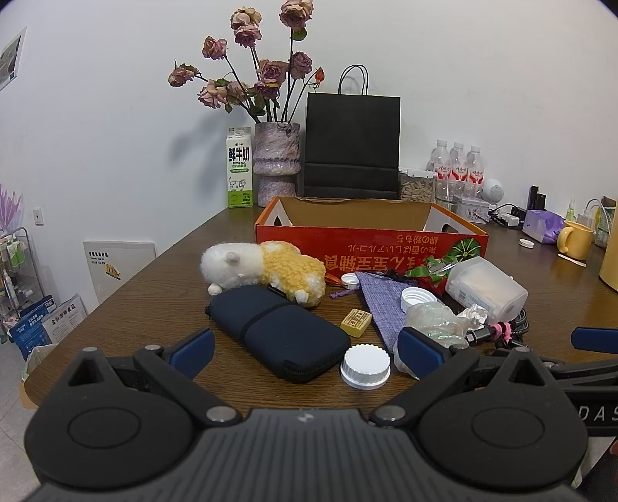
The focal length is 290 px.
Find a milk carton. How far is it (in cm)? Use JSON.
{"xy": [240, 170], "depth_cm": 77.1}
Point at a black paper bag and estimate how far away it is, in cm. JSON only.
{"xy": [352, 147], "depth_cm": 71.7}
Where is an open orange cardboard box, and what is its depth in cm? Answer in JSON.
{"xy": [348, 243], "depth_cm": 36.4}
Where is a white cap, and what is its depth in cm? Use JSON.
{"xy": [365, 366], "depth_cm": 21.0}
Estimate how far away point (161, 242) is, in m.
0.981
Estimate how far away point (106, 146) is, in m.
0.855
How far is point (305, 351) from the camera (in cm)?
21.4
